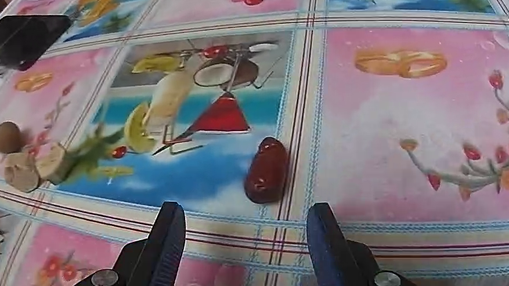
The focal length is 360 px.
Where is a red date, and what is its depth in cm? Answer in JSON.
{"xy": [266, 171], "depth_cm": 14.7}
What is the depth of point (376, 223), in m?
0.13
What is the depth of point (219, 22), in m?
0.25
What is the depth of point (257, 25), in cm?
23.8
